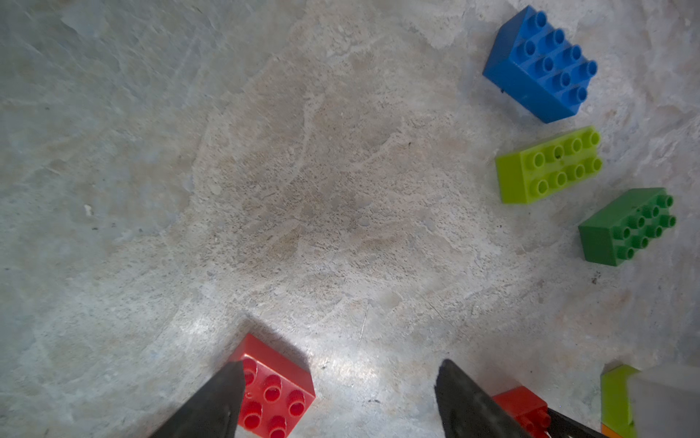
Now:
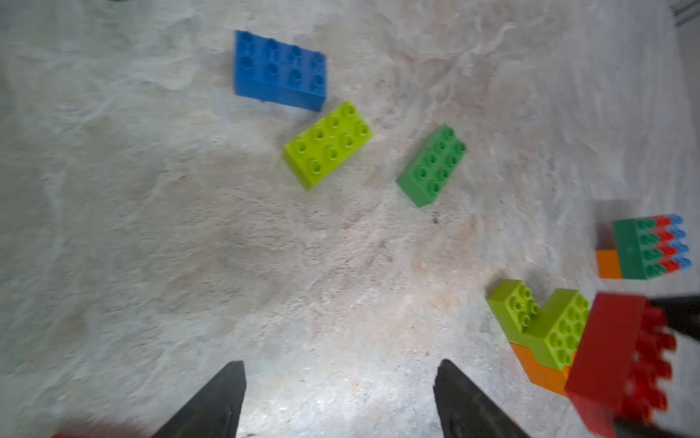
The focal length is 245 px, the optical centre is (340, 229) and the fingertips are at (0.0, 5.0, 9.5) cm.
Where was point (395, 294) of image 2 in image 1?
[530, 335]
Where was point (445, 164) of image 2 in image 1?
[646, 232]
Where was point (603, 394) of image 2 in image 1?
out of view
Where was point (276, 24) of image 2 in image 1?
[546, 7]
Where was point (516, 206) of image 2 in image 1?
[670, 298]
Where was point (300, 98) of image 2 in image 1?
[546, 105]
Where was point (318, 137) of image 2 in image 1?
[556, 156]
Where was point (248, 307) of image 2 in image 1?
[414, 291]
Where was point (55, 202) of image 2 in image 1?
[307, 125]
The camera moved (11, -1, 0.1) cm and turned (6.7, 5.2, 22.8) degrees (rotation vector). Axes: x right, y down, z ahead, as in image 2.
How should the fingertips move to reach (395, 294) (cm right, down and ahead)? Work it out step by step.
Match in image 1: (530, 335)
Lens distortion: small
With the camera's turn undone = (530, 335) rotated by (-6.7, -5.2, -22.8) degrees = (533, 284)
Shift in x = 533 − 395 = 138 px
Pixels from centre = 533 − 340 = 193 px
Depth = (focal length × move right − pixels from centre × move ahead) / shift = (245 × 11 − 193 × 0.1) / 138 = (2695 − 19.3) / 138 = 2675.7 / 138 = 19.4 cm
Right of the camera ≈ 4.3 cm
Down from the camera ≈ 4.9 cm
Offset = (right, down, depth) − fingertips = (4.3, 4.9, 19.4) − (0.0, 5.0, 9.5) = (4.3, -0.1, 9.9) cm
Between the fingers? no
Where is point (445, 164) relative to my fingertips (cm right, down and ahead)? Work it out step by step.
Match in image 1: (646, 232)
Lens distortion: small
With the camera's turn undone = (646, 232) rotated by (-6.7, -5.2, -22.8) degrees = (576, 157)
Shift in x = 576 − 445 = 131 px
Pixels from centre = 576 − 340 = 236 px
Depth = (focal length × move right − pixels from centre × move ahead) / shift = (245 × 11 − 236 × 0.1) / 131 = (2695 − 23.6) / 131 = 2671.4 / 131 = 20.4 cm
Right of the camera ≈ 8.8 cm
Down from the camera ≈ -5.1 cm
Offset = (right, down, depth) − fingertips = (8.8, -5.1, 20.4) − (0.0, 5.0, 9.5) = (8.8, -10.1, 10.9) cm
Between the fingers? no
